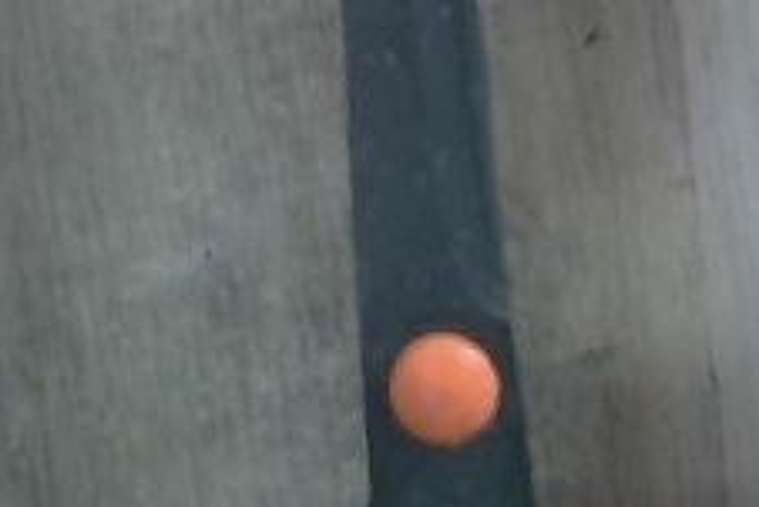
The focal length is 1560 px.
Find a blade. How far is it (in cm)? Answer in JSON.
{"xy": [448, 505], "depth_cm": 14.5}
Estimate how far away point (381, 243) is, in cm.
14.4
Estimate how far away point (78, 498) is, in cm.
19.3
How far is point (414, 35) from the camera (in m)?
0.14
